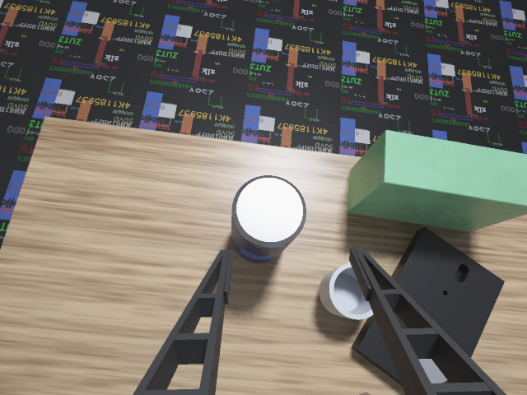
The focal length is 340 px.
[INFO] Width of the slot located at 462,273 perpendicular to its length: 13mm
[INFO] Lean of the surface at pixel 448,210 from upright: 0 degrees
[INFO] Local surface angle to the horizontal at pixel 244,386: 0 degrees
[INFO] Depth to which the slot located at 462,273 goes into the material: 13mm
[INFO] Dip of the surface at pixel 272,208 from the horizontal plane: 0 degrees
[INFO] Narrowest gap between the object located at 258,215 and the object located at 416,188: 83mm
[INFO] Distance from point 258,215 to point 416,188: 158mm
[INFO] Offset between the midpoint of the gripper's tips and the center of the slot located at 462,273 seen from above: 245mm
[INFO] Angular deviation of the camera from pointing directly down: 18 degrees
